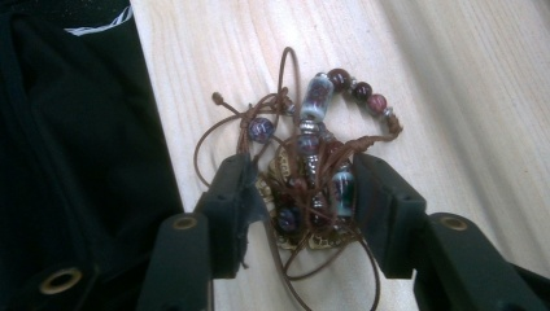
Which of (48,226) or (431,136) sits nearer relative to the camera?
(431,136)

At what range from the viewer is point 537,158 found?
0.113m

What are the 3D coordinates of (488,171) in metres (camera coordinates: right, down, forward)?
(0.086, 0.007, 0.112)

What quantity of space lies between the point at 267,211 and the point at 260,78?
2.18 inches

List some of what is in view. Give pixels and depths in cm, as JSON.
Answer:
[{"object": "pale wooden table", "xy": [454, 97], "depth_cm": 11.7}]

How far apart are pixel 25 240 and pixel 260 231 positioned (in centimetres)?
15.4

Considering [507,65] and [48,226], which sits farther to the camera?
[48,226]

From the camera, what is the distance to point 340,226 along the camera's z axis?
0.332ft

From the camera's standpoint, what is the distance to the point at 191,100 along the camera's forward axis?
0.117 m

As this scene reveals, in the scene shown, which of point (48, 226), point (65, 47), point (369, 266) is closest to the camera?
point (369, 266)

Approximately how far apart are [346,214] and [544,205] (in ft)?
0.277

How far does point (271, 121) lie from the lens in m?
0.115

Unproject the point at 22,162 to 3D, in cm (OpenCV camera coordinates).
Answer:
(-15.6, 0.5, 17.4)

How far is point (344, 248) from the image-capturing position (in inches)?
4.24

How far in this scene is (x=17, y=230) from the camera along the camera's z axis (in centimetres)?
16.6

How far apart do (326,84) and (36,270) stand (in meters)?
0.194

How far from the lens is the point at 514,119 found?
115 mm

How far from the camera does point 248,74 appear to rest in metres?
0.119
